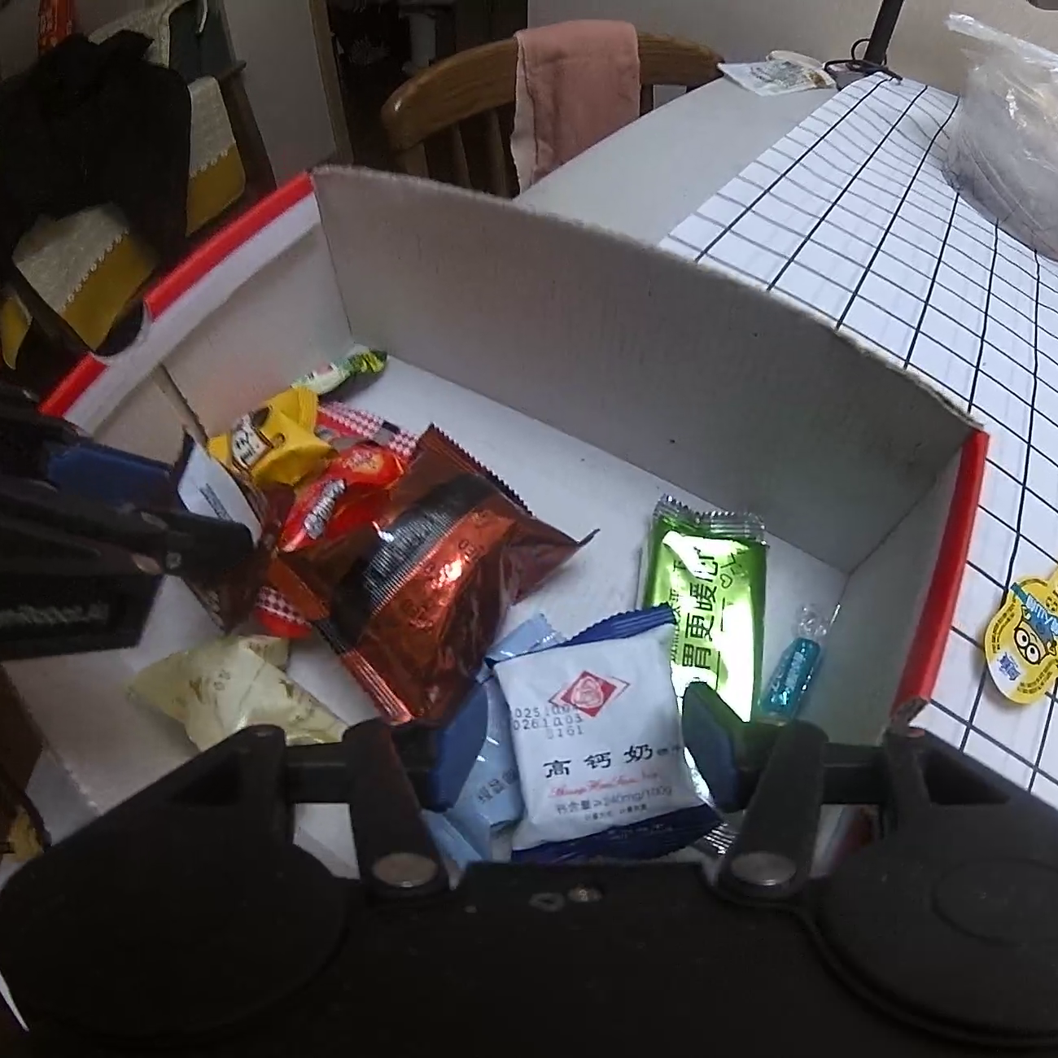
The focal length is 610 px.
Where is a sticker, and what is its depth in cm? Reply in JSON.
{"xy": [1042, 636], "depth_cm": 22.5}
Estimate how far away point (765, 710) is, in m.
0.202
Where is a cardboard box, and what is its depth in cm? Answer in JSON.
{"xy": [680, 325], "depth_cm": 18.9}
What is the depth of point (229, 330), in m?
0.204
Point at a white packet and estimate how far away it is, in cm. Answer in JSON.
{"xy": [599, 732], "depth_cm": 17.6}
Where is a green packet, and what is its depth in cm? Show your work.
Location: (704, 602)
Edge pixels: (645, 605), (764, 611)
Size in pixels = √((764 − 645)² + (611 − 605)²) = 119 px
Actual size ≈ 4.4 cm
Distance = focal length × actual size / size in pixels = 610 × 4.4 / 119 = 22.6 cm
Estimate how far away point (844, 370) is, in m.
0.166
